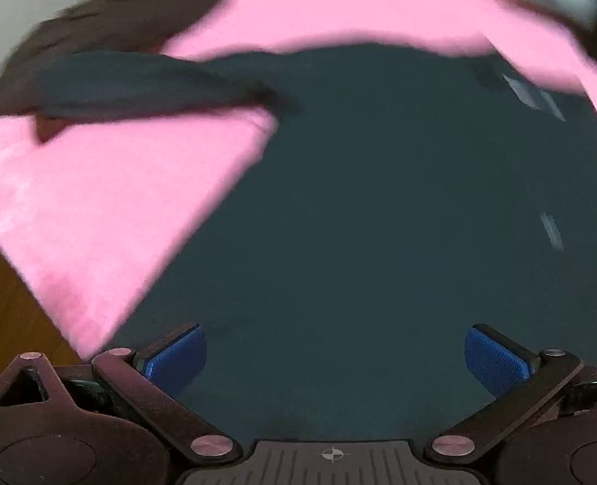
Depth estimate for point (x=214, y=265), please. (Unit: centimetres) About 39.8 cm
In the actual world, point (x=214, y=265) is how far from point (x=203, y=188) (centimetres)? About 9.2 cm
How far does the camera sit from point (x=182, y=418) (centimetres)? About 6.8 cm
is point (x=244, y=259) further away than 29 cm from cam Yes
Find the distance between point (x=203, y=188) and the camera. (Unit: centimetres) About 43.7 cm
